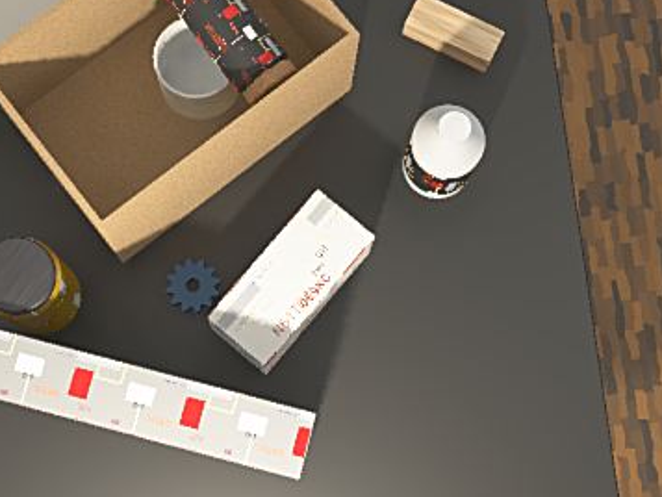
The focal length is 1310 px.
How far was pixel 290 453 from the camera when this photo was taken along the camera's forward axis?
44.61 inches

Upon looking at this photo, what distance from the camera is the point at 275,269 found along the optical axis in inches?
48.88

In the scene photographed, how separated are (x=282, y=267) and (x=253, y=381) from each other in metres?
0.141

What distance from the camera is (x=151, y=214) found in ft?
4.070

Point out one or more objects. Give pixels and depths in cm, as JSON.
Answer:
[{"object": "jar", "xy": [28, 284], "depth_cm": 118.0}, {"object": "block", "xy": [453, 32], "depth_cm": 135.3}, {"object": "gear", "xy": [199, 295], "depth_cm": 131.7}, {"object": "box", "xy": [136, 401], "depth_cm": 113.6}]

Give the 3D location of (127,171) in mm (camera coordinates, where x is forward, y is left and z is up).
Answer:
(1348, 212, 80)

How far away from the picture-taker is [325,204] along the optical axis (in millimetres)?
1255

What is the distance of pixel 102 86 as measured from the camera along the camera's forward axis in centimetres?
136.3

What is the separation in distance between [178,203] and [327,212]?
0.149m

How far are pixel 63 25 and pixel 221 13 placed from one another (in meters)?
0.153

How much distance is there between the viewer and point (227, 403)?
3.736 feet

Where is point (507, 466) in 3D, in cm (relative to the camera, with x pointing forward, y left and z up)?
(131.1, -17.4, -21.6)

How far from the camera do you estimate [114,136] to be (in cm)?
135.4

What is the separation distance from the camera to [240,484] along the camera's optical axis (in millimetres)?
1298
